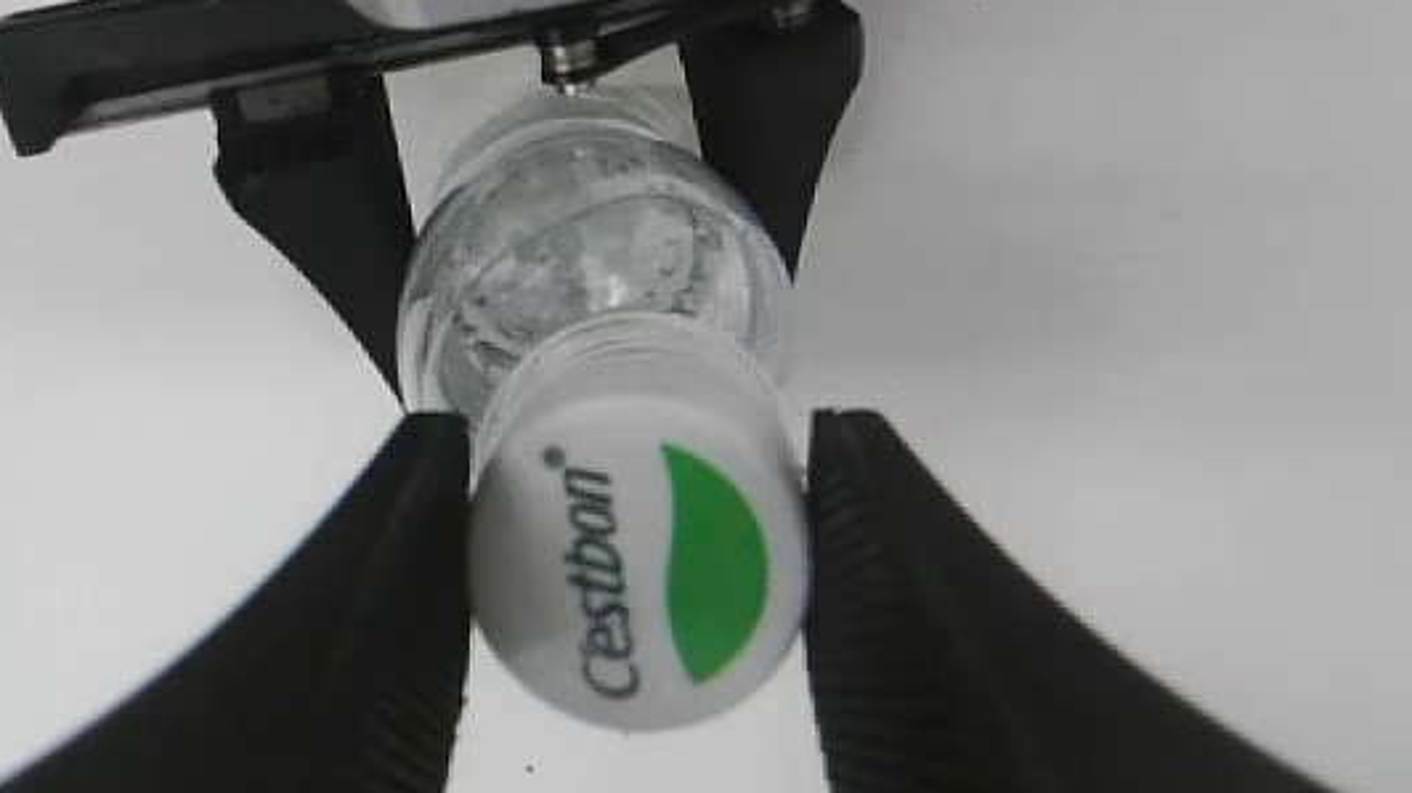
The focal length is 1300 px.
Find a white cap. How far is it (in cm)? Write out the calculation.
Location: (640, 539)
Edge pixels: (639, 316), (639, 728)
Apparent span = 728 - 316 = 412 px
Actual span ≈ 3.6 cm
Depth = focal length * actual span / apparent span = 1300 * 3.6 / 412 = 11.4 cm
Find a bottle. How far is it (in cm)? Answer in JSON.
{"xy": [601, 481], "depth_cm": 10.9}
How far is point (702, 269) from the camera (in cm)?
16.9
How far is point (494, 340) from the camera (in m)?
0.168
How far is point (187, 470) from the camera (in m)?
0.290
